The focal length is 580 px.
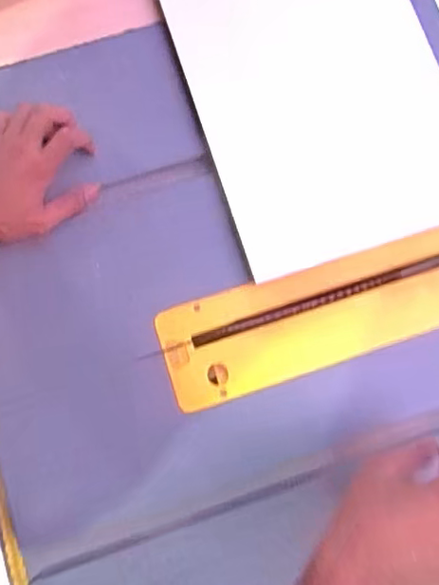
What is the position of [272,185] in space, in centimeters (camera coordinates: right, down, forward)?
(5.3, -11.0, 57.3)

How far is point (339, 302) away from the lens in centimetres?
58.3

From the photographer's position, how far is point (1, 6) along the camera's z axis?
542mm

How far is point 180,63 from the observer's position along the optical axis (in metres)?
0.57

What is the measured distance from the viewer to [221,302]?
1.868 ft

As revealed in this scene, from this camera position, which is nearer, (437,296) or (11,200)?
(11,200)

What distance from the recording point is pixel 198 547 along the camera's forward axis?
56.9 cm

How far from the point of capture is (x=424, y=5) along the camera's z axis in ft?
1.92

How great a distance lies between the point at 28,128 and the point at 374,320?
0.38 m

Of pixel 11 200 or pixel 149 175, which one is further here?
pixel 149 175

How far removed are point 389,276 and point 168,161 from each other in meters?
0.24

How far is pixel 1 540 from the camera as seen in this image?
564 millimetres

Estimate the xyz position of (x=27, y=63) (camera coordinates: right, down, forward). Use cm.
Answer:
(-20.2, -24.1, 56.0)

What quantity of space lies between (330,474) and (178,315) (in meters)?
0.20

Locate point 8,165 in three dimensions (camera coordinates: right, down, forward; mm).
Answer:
(-200, -120, 519)

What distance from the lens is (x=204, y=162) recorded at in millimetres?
583

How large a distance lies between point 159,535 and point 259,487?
9.8cm

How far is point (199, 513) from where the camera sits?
0.57 meters

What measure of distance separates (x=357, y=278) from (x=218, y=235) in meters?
0.14

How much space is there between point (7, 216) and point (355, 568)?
1.263 feet
